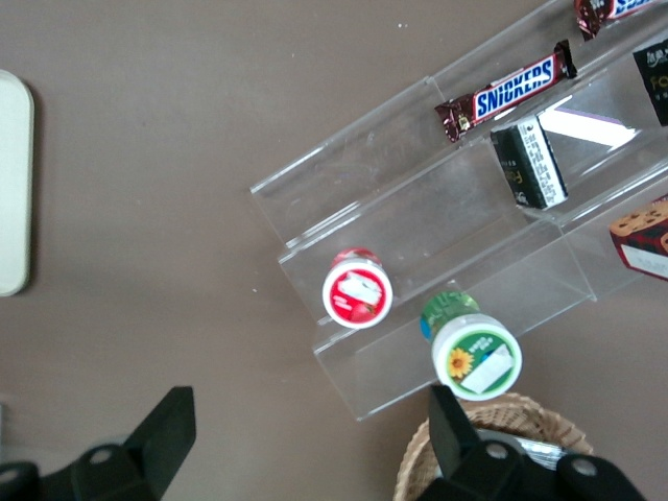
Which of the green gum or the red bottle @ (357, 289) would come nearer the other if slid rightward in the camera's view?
The red bottle.

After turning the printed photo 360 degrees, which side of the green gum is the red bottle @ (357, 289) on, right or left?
Left.

